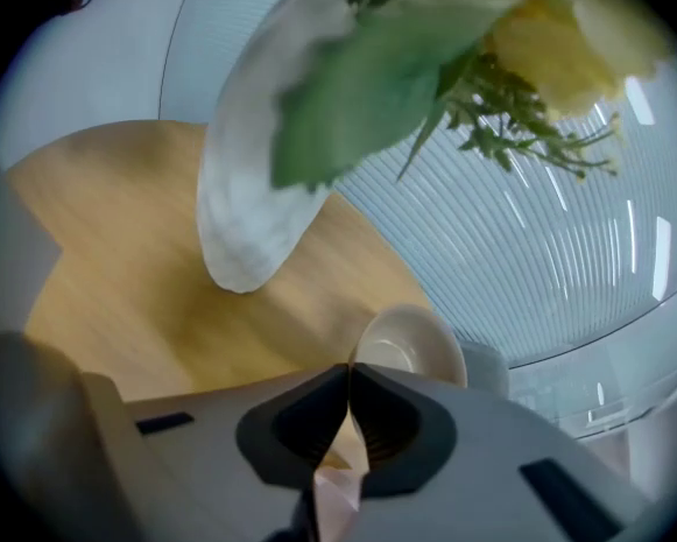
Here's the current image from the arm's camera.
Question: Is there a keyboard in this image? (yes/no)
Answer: no

Question: I need to know if the spot at (350, 265) is closer than 53 cm to the camera. (yes/no)
Answer: yes

Question: What's the camera depth reading for the cream bowl?
Answer: ~14.4 cm

Question: What's the camera depth reading for the spot at (201, 346)?
Answer: ~11.3 cm

